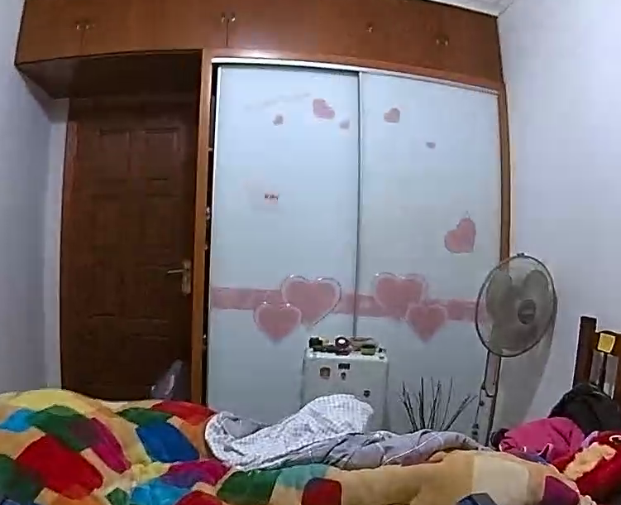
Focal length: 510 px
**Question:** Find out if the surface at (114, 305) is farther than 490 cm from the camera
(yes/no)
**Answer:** No.

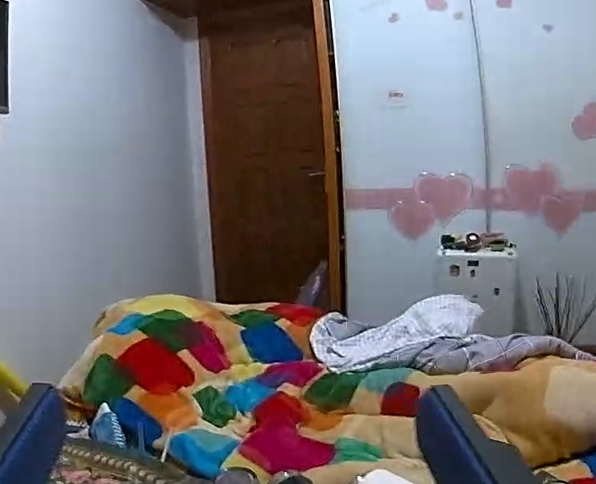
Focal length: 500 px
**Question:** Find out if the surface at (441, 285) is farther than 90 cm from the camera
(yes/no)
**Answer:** Yes.

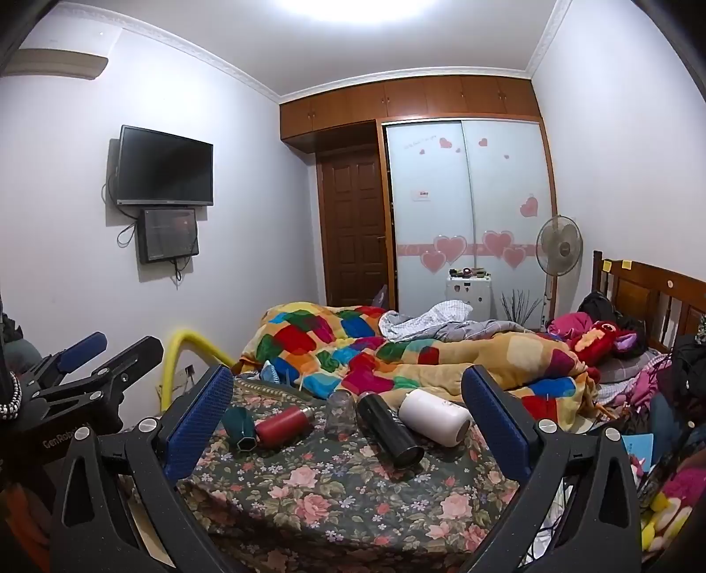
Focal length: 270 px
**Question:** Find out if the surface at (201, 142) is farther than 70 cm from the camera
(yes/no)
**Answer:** Yes.

